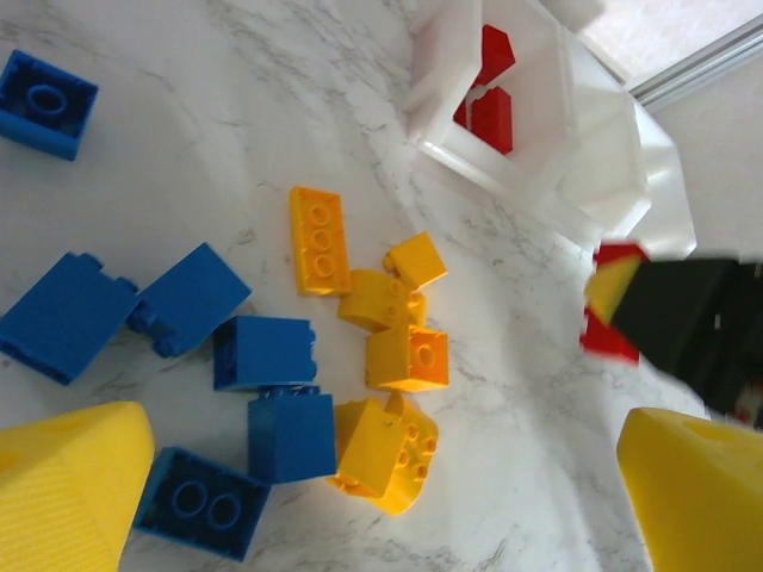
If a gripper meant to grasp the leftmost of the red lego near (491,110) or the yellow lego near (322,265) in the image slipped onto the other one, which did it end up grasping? the red lego
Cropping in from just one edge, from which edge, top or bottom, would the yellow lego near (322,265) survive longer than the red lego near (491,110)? top
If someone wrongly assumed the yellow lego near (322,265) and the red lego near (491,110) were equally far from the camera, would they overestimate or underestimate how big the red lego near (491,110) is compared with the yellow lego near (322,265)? underestimate
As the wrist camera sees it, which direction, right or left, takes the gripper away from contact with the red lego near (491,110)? left
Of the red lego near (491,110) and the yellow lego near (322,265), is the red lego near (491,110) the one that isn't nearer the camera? yes
